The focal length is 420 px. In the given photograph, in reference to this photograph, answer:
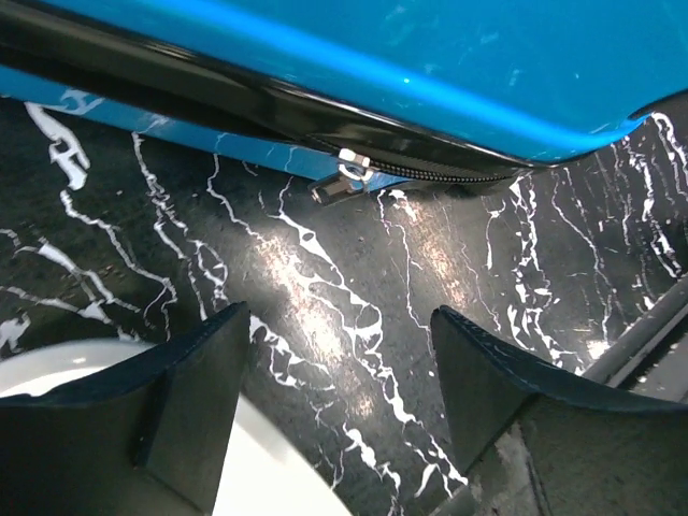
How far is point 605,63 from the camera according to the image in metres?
0.090

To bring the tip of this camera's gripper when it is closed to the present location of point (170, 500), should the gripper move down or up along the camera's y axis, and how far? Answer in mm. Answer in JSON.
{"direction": "down", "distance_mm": 29}

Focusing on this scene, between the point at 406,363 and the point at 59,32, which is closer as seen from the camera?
the point at 59,32

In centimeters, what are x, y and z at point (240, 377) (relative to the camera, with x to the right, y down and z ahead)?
(-3.5, 3.8, 13.8)

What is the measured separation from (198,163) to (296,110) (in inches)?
5.21

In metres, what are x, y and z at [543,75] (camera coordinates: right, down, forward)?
(0.046, -0.043, 0.096)

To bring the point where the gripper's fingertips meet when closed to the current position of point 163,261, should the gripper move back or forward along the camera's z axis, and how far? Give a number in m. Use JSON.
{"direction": "forward", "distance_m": 0.067}

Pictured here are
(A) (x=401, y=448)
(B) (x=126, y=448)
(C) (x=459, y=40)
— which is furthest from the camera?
(A) (x=401, y=448)

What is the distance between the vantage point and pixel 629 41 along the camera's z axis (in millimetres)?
83

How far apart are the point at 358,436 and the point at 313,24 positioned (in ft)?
0.754

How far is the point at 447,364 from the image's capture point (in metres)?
0.128

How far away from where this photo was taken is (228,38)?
91 mm

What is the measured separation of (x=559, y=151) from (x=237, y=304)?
114 millimetres

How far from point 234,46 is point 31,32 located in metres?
0.047

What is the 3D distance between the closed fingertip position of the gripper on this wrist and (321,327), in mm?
101

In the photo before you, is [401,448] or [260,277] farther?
[401,448]

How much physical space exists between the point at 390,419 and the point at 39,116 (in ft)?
0.826

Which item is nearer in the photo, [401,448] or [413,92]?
[413,92]

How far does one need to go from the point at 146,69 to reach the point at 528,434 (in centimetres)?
11.6

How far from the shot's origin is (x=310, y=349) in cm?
24.5

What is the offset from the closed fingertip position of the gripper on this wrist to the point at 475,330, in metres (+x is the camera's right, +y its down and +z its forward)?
(0.038, 0.000, -0.032)

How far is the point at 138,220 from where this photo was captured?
212 millimetres

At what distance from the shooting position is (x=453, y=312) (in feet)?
0.451

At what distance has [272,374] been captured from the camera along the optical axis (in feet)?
0.775

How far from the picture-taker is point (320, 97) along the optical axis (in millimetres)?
107

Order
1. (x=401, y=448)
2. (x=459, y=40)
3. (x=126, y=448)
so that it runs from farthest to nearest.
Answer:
1. (x=401, y=448)
2. (x=459, y=40)
3. (x=126, y=448)

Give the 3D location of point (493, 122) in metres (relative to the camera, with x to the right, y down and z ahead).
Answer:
(0.040, -0.038, 0.112)
